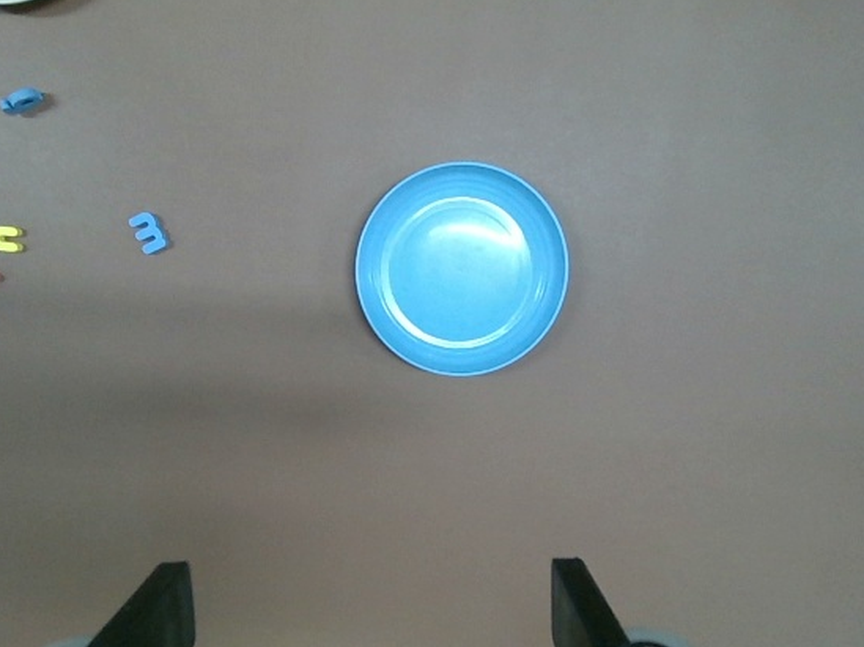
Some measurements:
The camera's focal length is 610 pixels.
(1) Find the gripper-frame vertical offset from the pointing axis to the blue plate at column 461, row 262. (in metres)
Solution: 0.09 metres up
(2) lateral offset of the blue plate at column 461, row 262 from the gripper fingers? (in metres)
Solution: 0.06 metres right
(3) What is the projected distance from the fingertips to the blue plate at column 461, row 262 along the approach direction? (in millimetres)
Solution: approximately 430 millimetres
